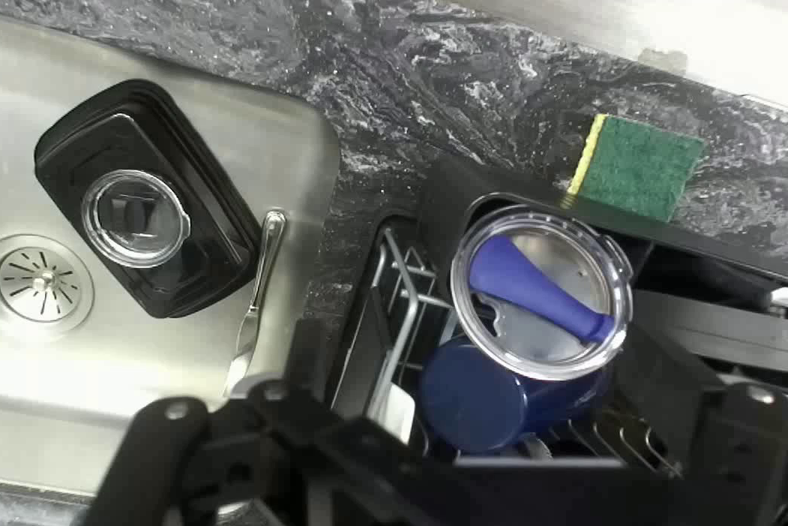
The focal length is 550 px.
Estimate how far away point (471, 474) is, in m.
0.09
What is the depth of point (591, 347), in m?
0.26
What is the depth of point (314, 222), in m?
0.54
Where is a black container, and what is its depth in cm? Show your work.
Location: (209, 217)
Endpoints: (79, 105), (222, 298)
Apparent span = √((222 − 79)² + (298 − 105)²) = 240 px
Physical span ≈ 21.8 cm
Distance from the camera = focal length × physical span / apparent span = 550 × 21.8 / 240 = 50.0 cm
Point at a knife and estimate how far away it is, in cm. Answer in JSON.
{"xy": [264, 274], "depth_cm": 56.6}
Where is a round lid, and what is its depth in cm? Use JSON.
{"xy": [134, 220], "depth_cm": 48.2}
